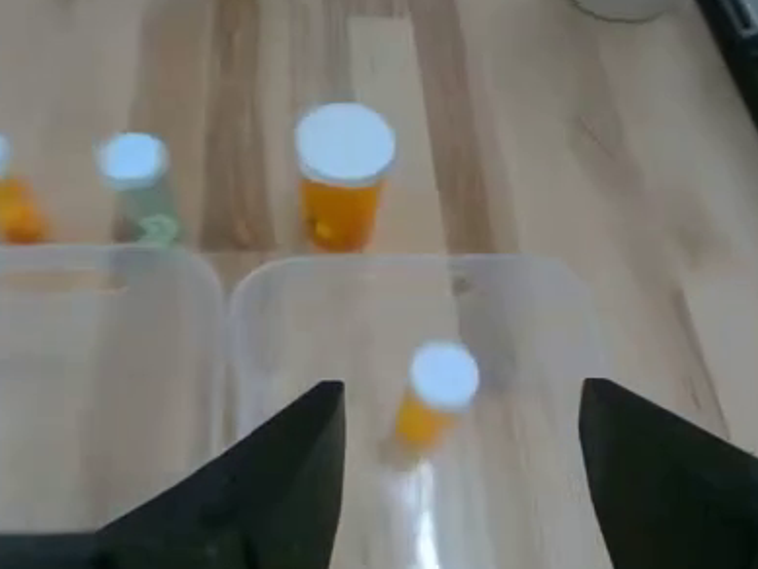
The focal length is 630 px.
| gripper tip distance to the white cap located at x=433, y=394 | 12.7 cm |
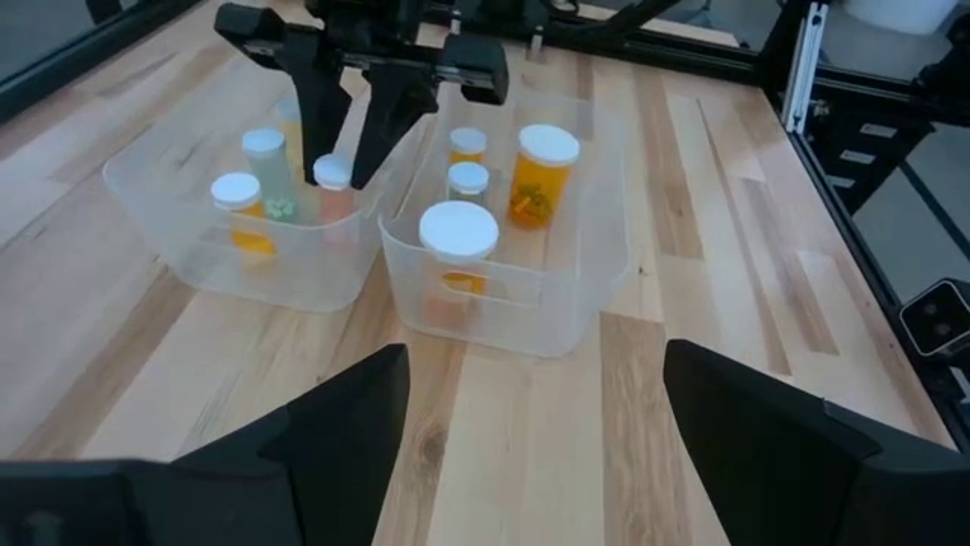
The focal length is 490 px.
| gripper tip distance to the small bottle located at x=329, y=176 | 23.7 cm |
